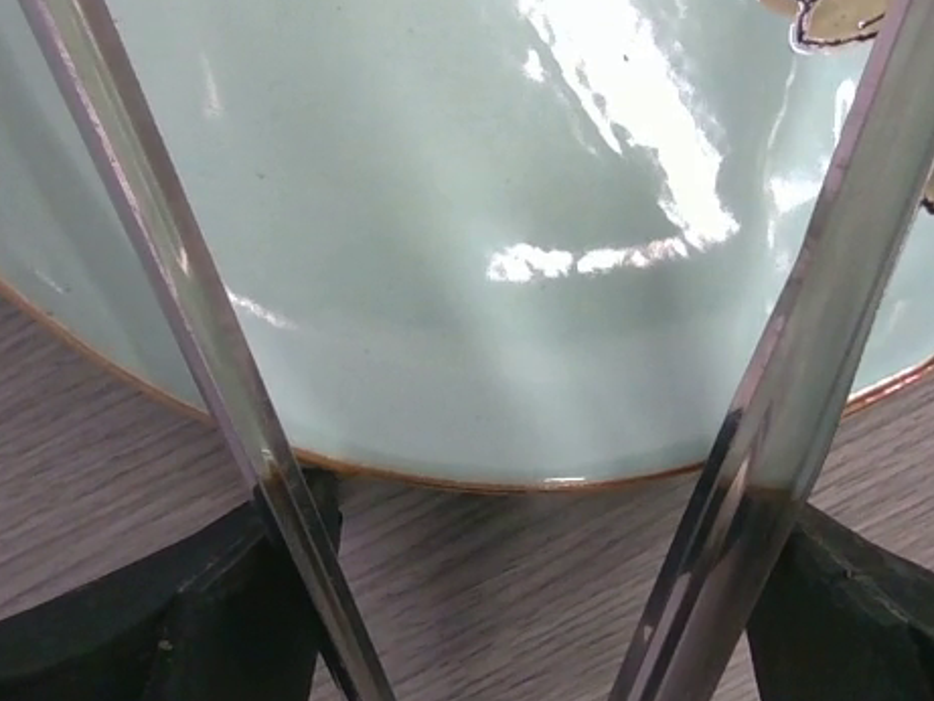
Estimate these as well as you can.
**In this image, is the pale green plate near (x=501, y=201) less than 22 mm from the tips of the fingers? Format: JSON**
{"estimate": false}

